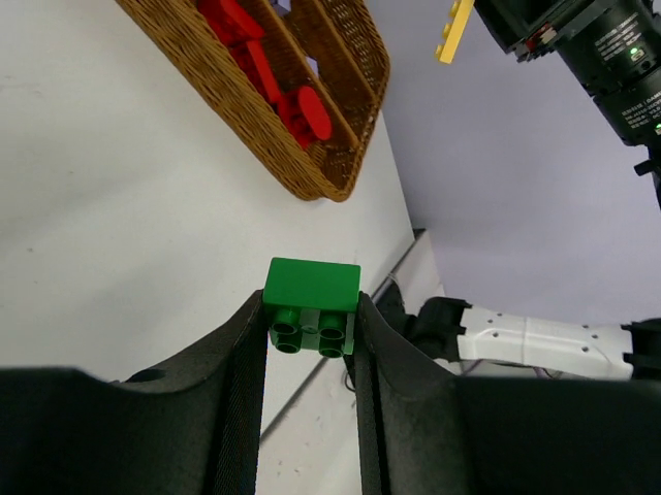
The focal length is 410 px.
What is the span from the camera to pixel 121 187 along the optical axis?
1.084 feet

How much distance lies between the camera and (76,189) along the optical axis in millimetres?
302

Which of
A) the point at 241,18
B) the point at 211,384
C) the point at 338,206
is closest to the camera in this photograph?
the point at 211,384

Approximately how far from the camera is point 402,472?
0.065 metres

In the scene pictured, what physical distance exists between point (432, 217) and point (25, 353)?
70.3cm

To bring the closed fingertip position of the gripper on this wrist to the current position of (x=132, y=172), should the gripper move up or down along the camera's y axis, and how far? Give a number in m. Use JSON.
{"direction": "up", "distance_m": 0.083}

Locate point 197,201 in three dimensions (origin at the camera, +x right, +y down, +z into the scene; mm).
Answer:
(-127, -47, 392)

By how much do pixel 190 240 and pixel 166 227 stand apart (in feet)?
0.089

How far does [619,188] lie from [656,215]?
0.070m

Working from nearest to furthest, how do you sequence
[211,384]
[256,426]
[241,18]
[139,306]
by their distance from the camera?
[211,384] → [256,426] → [139,306] → [241,18]

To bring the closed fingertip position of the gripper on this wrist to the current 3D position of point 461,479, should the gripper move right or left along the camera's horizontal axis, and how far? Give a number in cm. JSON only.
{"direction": "right", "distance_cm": 1.9}

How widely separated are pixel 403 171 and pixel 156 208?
549 mm

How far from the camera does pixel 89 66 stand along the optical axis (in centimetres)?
31.4

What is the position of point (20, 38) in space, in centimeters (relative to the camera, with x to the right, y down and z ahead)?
(-21.4, -14.7, 27.7)

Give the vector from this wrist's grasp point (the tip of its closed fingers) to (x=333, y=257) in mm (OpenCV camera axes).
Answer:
(11, -8, 423)

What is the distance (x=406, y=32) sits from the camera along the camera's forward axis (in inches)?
26.33

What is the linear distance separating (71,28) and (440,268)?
75.0cm

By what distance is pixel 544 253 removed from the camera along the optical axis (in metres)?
0.748

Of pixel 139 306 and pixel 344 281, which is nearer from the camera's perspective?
pixel 344 281

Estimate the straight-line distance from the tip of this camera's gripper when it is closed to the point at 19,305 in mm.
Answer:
236

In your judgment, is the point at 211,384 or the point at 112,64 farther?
the point at 112,64

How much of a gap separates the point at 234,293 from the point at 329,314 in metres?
0.308

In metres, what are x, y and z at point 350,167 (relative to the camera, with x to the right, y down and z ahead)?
(0.027, -0.106, 0.516)

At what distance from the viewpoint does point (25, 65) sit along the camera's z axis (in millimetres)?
279

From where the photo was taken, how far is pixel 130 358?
329mm

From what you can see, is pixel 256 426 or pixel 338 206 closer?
pixel 256 426

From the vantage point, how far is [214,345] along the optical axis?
92 mm
